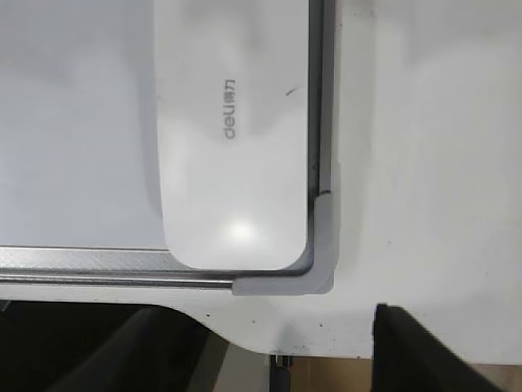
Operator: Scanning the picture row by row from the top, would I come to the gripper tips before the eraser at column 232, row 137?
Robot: nope
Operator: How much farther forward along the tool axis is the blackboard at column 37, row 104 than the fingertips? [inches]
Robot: approx. 5.9 inches
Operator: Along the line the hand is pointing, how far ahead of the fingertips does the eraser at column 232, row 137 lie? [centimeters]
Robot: approx. 10.2 centimeters
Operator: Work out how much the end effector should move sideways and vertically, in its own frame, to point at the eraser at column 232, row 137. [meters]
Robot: left by 0.011 meters, up by 0.023 meters
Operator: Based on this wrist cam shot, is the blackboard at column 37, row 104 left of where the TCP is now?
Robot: yep
